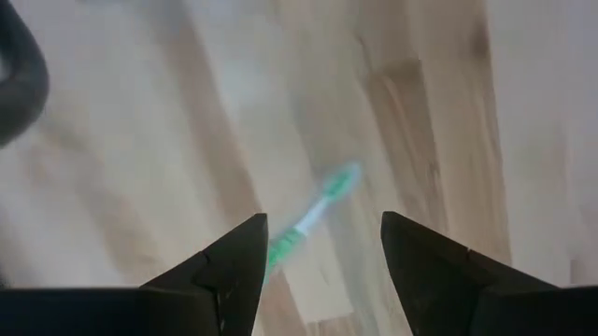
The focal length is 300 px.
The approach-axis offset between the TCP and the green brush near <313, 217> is 0.10 metres.
